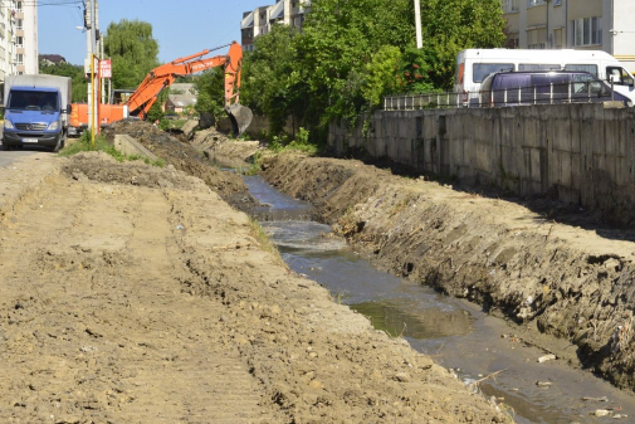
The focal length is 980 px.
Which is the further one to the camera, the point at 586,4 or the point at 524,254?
the point at 586,4

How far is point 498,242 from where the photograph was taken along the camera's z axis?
53.9ft

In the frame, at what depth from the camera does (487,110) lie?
23540 millimetres

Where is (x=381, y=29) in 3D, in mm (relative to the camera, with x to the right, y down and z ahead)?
(2806, -7981, 42920)

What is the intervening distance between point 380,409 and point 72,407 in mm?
2169

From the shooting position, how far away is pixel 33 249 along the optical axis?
14220 mm

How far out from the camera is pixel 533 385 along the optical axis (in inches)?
437

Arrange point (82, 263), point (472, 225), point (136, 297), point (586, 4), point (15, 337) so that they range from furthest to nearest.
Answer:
1. point (586, 4)
2. point (472, 225)
3. point (82, 263)
4. point (136, 297)
5. point (15, 337)

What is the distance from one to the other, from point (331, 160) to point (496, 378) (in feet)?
84.7

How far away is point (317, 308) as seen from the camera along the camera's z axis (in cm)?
1085

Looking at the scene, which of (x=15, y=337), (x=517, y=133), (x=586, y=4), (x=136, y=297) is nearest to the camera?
(x=15, y=337)

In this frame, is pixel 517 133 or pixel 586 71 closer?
pixel 517 133

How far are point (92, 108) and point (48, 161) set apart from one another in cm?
534

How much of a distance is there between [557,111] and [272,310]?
10.5 metres

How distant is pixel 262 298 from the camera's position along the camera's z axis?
11281 millimetres

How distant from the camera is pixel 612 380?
10952mm

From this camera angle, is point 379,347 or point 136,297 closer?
point 379,347

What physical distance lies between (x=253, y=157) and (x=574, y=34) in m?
17.5

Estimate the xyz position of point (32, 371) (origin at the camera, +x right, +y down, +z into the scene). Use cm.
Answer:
(-221, 124, 756)

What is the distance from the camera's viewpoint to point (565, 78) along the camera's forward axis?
25909 mm

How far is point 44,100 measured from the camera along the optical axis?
34986mm

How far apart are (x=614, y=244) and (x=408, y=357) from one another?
6.17 metres

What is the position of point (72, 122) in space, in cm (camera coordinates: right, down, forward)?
(-1355, -493, 5389)
